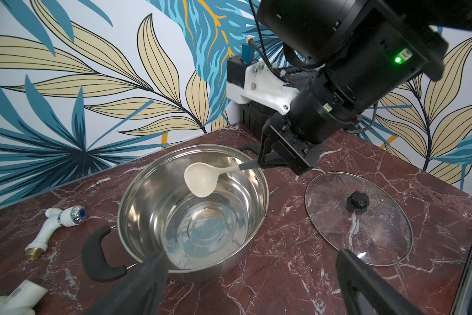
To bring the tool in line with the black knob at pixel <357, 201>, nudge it right.
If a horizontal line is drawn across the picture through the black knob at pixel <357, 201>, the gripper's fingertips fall below it.
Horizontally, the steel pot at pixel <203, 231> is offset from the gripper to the left.
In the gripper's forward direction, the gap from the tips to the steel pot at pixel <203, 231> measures 22 cm.
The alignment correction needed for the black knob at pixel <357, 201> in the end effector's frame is 25 cm right and 19 cm down.
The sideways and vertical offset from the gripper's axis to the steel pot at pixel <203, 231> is 11 cm left and 23 cm down.
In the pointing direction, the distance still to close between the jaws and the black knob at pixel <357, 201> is 26 cm.
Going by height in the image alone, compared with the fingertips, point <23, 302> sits lower.
